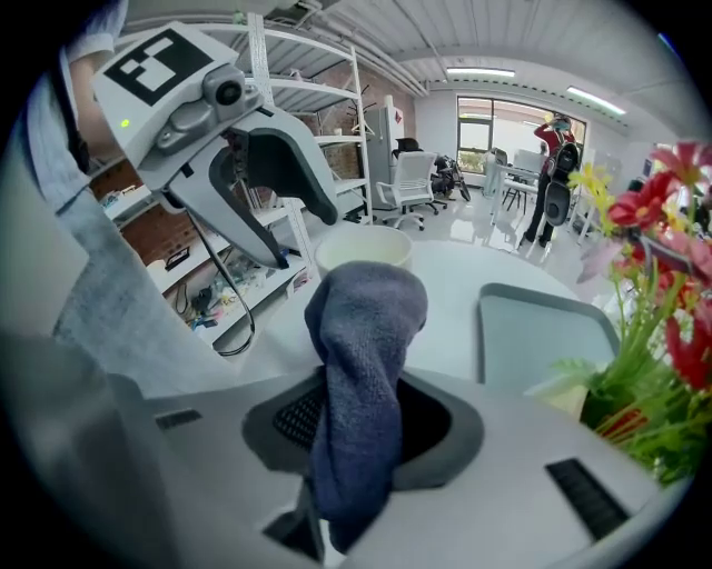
> Does the spot at pixel (349, 170) sit beyond the 0.93 m mark from the camera? Return a boolean.
true
> So how far away from us is the dark blue cloth @ (363, 356) in this picture?
Roughly 0.08 m.
> does the spot at pixel (432, 181) sit further than 1 m away from the lens
Return a boolean.
true
> between the spot at pixel (475, 146) and the spot at pixel (497, 201) which is further from camera
It would be the spot at pixel (475, 146).
